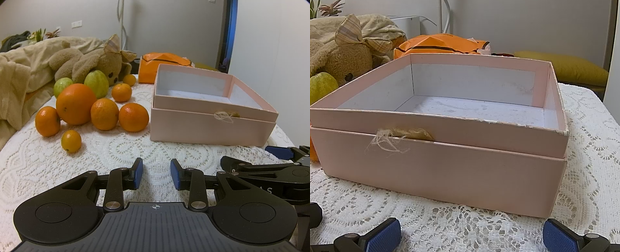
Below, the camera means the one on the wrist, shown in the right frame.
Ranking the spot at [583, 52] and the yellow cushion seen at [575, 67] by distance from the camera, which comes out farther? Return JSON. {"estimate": "spot at [583, 52]"}
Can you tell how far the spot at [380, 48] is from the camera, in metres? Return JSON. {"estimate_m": 0.389}
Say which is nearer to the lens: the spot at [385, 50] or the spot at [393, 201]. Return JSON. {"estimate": "spot at [393, 201]"}
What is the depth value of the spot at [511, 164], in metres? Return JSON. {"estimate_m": 0.134}
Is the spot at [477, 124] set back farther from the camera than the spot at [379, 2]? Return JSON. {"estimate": false}
